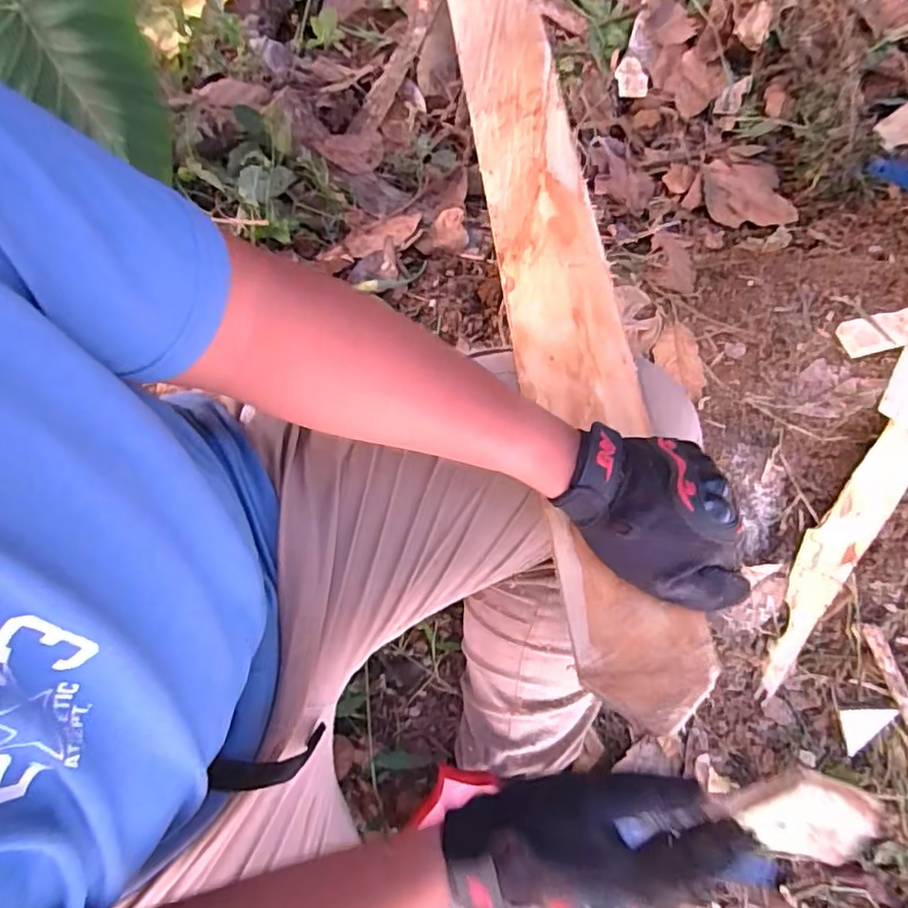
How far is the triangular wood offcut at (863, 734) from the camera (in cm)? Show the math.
Edge pixels: (838, 716), (898, 716)
Real span ≈ 6.6 cm
Span in pixels = 898 - 838 = 60 px
Focal length ≈ 590 px
Depth = focal length × real span / span in pixels = 590 × 6.6 / 60 = 64.9 cm
